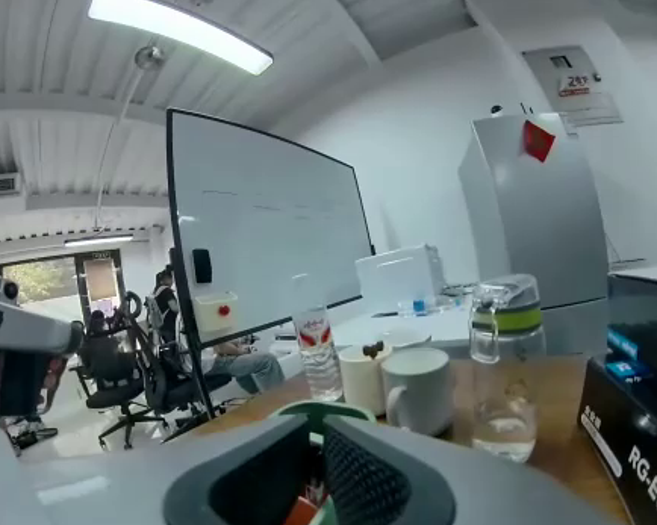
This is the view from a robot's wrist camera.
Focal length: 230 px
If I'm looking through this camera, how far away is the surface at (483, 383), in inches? 6.4 in.
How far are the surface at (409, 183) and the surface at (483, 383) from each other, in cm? 170.9 cm.
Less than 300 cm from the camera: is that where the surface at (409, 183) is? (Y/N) Y.
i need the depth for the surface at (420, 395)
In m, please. 0.211 m.
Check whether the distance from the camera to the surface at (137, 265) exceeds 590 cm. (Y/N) N.
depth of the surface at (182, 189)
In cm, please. 70.5 cm.
